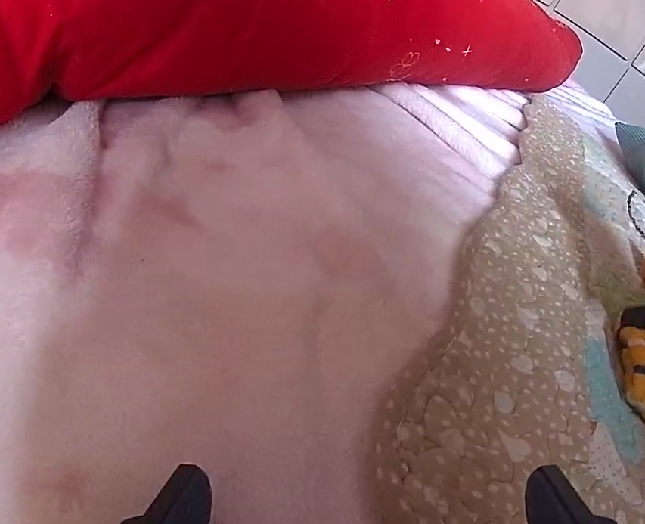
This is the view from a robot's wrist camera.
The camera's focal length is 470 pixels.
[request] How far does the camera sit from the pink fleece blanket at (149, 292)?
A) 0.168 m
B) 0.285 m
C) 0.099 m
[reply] A) 0.168 m
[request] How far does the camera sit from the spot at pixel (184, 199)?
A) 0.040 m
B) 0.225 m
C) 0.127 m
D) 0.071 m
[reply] B) 0.225 m
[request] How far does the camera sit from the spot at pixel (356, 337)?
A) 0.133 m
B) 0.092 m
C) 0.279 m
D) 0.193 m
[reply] D) 0.193 m
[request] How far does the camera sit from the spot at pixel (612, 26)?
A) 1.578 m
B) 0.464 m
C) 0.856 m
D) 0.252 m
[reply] A) 1.578 m
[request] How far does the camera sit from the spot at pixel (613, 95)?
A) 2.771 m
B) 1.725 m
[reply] B) 1.725 m
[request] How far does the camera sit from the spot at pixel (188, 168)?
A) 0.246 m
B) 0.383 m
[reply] A) 0.246 m
